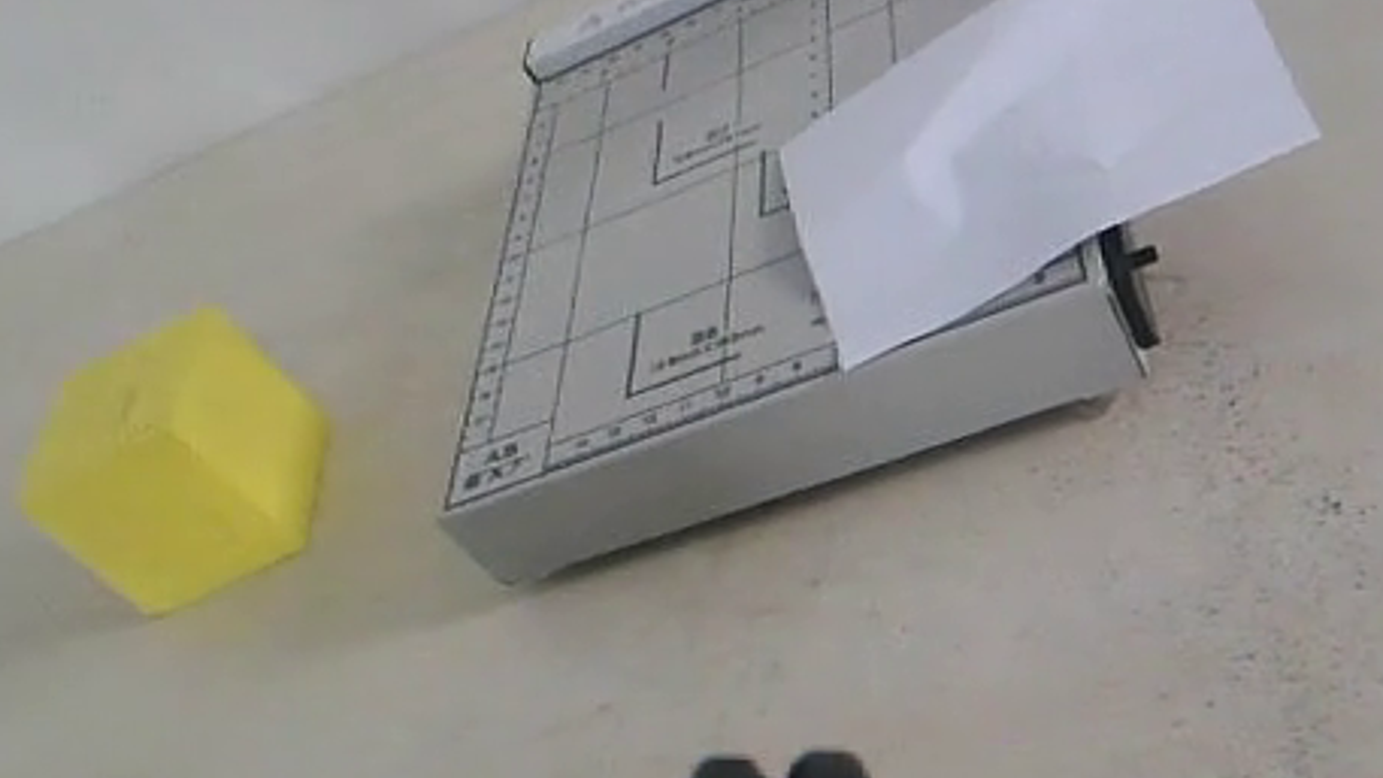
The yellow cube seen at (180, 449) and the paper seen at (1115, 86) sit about 281 millimetres from each other.
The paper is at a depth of 357 millimetres.
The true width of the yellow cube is 88 millimetres.
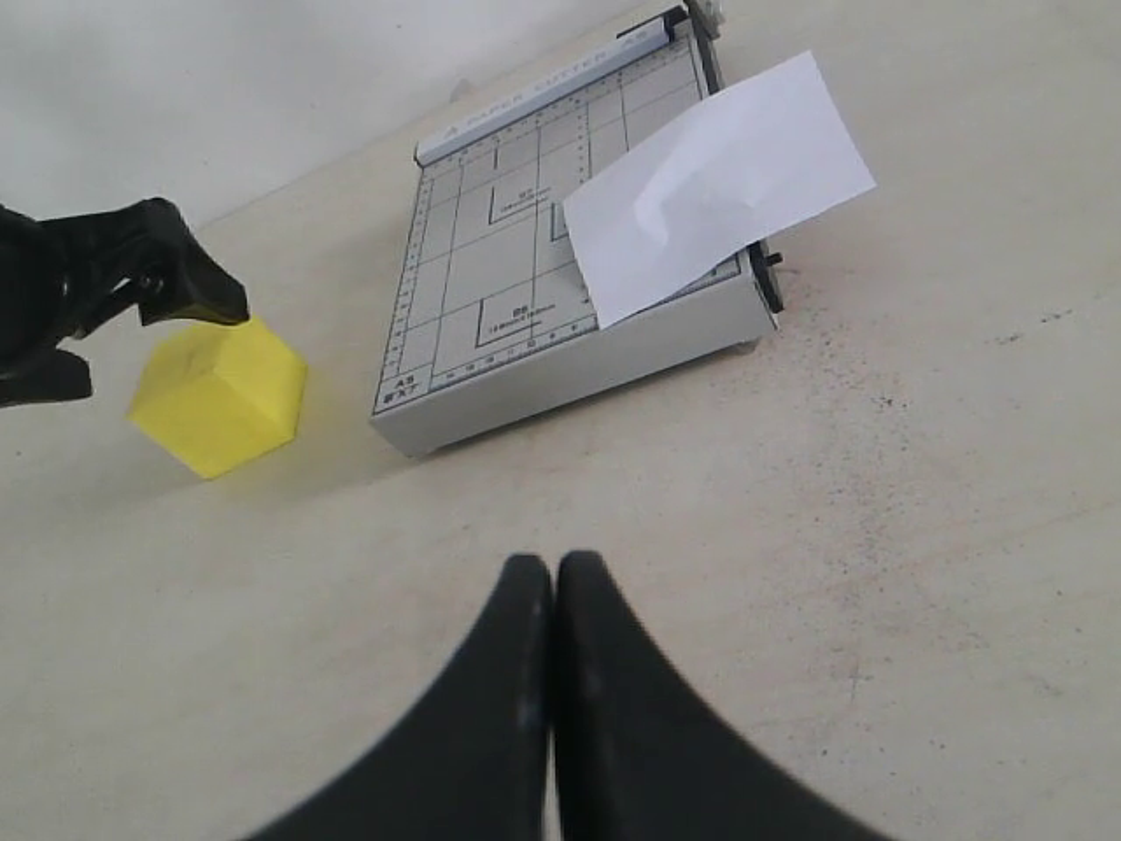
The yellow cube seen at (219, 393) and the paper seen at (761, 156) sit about 289 millimetres from each other.
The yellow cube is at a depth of 445 millimetres.
